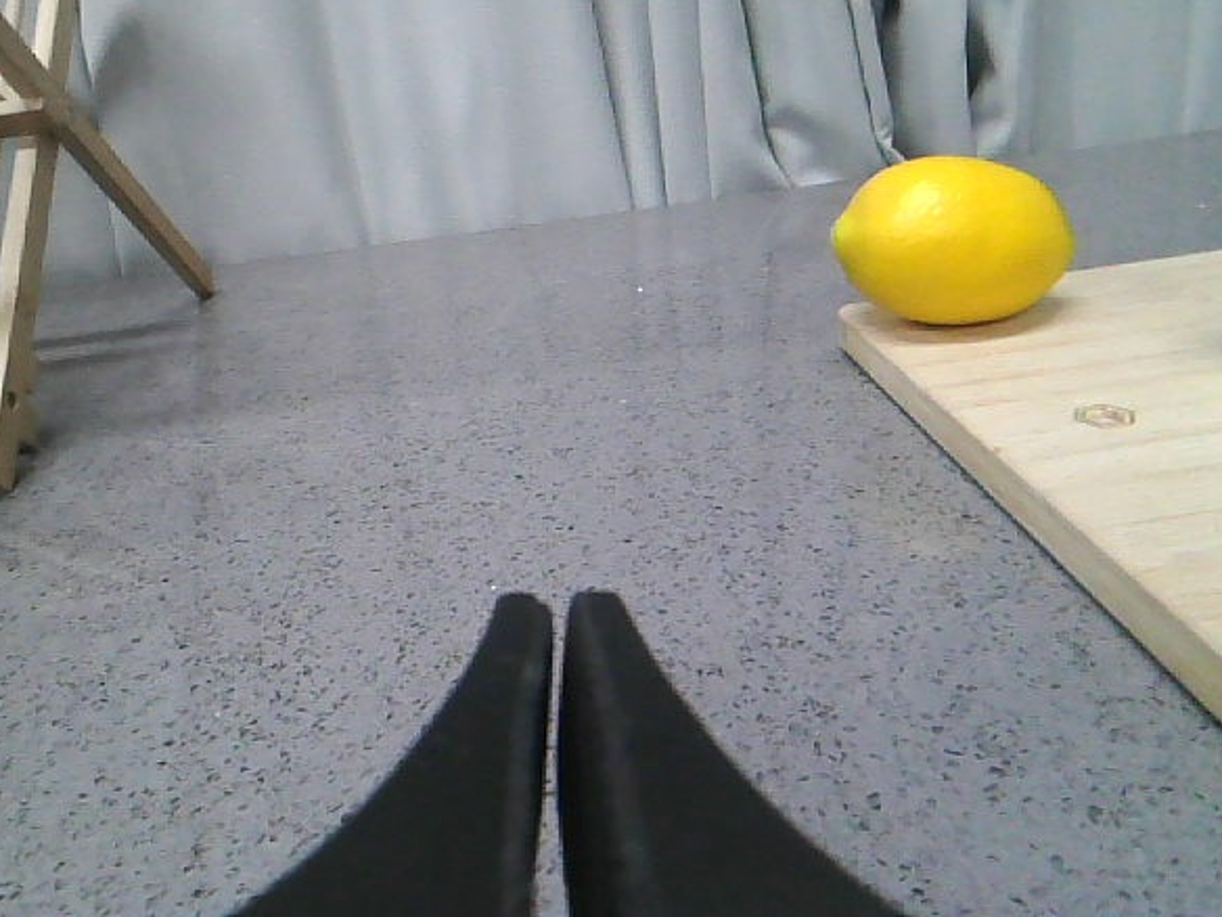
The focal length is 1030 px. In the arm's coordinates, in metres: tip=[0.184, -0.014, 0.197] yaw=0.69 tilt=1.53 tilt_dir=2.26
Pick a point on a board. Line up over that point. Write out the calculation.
Board: pixel (1082, 436)
Where the gripper would land: below the image
Error right in the image: about 0.149 m
Error up in the image: about 0.183 m
Image right, in the arm's axes = (cos(yaw), sin(yaw)) = (cos(0.69), sin(0.69)) = (0.771, 0.637)
Image up, in the arm's axes = (-sin(yaw), cos(yaw)) = (-0.637, 0.771)
Move = error right * image right + error up * image up = 0.149 * (0.771, 0.637) + 0.183 * (-0.637, 0.771) = (-0.002, 0.236) m
Target = tip + move = (0.184, -0.014) + (-0.002, 0.236) = (0.182, 0.222) m
Distance to move = sqrt((-0.002)^2 + 0.236^2) = 0.236 m
Lined up to begin with (within 0.02 m)? 0.236 >= 0.02, so no
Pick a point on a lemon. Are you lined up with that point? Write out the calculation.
Lemon: pixel (953, 237)
Where the gripper would land: below the image
Error right in the image: about 0.140 m
Error up in the image: about 0.262 m
Image right, in the arm's axes = (cos(yaw), sin(yaw)) = (cos(0.69), sin(0.69)) = (0.771, 0.637)
Image up, in the arm's axes = (-sin(yaw), cos(yaw)) = (-0.637, 0.771)
Move = error right * image right + error up * image up = 0.140 * (0.771, 0.637) + 0.262 * (-0.637, 0.771) = (-0.059, 0.291) m
Target = tip + move = (0.184, -0.014) + (-0.059, 0.291) = (0.125, 0.277) m
Distance to move = sqrt((-0.059)^2 + 0.291^2) = 0.297 m
Lined up (within 0.02 m)? 0.297 >= 0.02, so no
